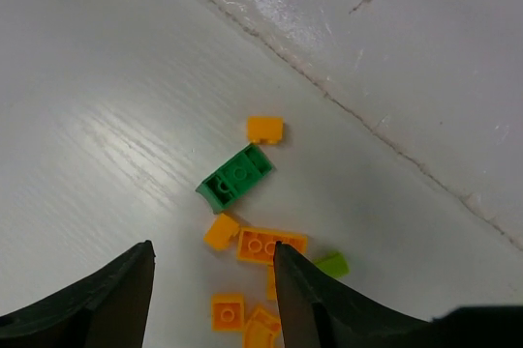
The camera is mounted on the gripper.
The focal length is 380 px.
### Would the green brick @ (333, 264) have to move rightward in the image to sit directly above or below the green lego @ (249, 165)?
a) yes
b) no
b

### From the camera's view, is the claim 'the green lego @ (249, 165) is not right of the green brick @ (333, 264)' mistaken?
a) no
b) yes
a

